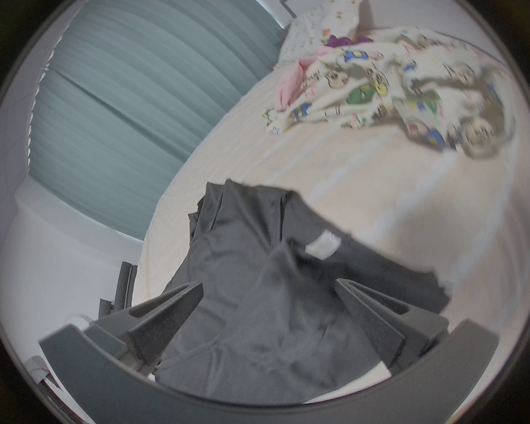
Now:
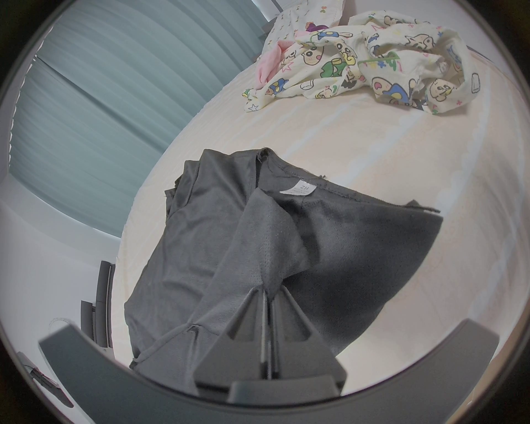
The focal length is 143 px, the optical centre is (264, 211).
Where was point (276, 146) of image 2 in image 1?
[301, 185]
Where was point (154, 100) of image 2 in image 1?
[174, 110]
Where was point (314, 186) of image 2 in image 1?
[339, 241]
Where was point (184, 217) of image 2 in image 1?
[209, 244]
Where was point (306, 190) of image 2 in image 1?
[330, 248]
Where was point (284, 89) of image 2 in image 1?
[307, 113]
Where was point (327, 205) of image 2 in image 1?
[349, 265]
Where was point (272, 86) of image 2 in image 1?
[294, 111]
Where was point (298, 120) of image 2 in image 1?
[324, 154]
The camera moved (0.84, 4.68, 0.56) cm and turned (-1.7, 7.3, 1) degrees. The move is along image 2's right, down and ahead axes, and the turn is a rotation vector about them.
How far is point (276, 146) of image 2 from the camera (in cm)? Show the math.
In image 1: (301, 185)
Lens distortion: small
With the camera's turn undone = (301, 185) rotated by (1.7, -7.3, -1) degrees = (282, 181)
Disparity in y = 181 - 146 = 35 px
Pixels from centre = 181 - 211 = -30 px
Depth = (focal length * move down - pixels from centre * move ahead) / disparity = (143 * 4.68 - (-30) * 0.56) / 35 = (669.24 - (-16.8)) / 35 = 686.04 / 35 = 19.6 cm
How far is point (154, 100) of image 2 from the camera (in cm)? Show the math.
In image 1: (174, 110)
Lens distortion: too large to triangulate
Depth by eye: about 85.6 cm
